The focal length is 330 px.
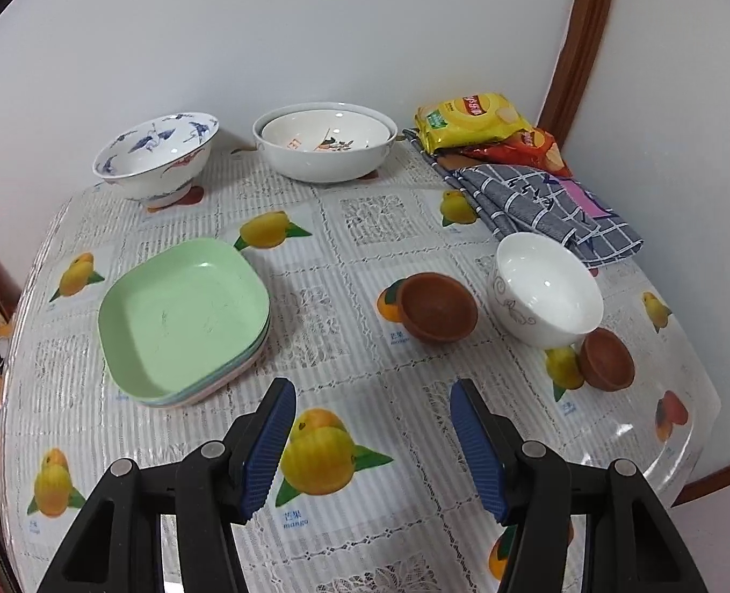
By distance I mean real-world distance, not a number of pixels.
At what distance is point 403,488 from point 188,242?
0.275 meters

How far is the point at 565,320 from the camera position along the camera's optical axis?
29.7cm

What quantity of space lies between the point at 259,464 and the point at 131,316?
251 mm

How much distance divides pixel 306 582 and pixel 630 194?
77.5cm

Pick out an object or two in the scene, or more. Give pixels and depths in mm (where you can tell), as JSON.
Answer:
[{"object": "small white bowl", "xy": [548, 291], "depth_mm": 312}, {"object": "checked cloth", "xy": [545, 208]}, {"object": "glossy table", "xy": [325, 546], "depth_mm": 172}, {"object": "blue-patterned bowl", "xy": [156, 159], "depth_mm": 392}, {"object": "large white bowl", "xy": [326, 147]}]

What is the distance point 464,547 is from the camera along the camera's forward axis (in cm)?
17.6

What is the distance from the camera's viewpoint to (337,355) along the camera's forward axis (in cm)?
26.7

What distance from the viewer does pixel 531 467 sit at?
0.065 meters

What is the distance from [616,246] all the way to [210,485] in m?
0.526

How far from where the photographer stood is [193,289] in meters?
0.271

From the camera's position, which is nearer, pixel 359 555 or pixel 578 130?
pixel 359 555

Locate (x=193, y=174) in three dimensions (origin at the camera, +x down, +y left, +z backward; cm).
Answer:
(-15.1, 21.2, -34.9)

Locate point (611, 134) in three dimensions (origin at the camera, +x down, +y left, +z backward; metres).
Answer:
(-0.343, -0.508, -0.485)

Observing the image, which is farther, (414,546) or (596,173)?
(596,173)

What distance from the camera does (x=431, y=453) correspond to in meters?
0.222

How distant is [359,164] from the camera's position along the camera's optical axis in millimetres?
380

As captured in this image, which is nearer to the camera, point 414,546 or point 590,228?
point 414,546

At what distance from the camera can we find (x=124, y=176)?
0.905ft
